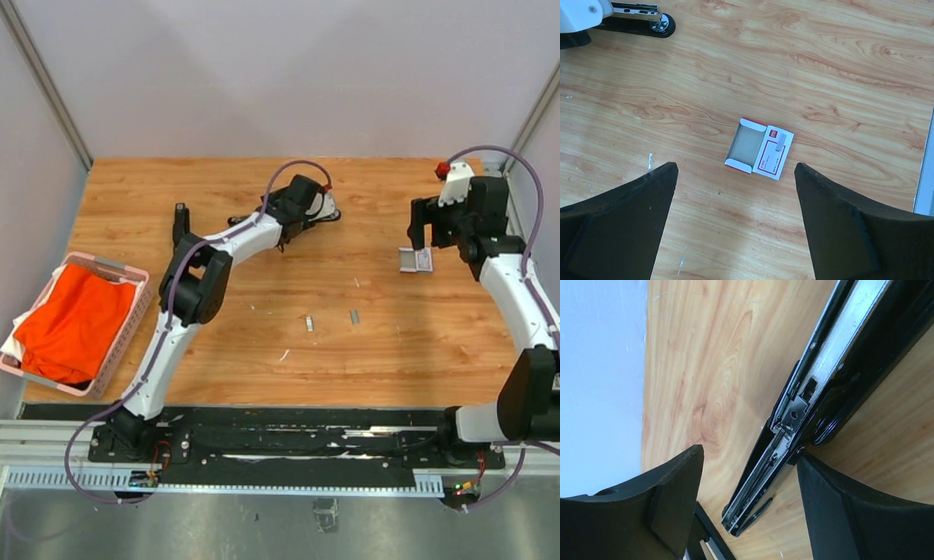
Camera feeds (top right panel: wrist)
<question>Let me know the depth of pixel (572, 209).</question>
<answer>2.9 inches</answer>
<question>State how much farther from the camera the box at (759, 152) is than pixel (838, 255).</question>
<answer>9.0 inches</answer>
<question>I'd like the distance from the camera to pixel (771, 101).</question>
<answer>13.1 inches</answer>
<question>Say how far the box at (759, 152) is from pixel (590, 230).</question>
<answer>10.0 inches</answer>
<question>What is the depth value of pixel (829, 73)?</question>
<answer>13.3 inches</answer>
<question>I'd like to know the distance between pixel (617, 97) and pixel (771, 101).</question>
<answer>8.9 inches</answer>
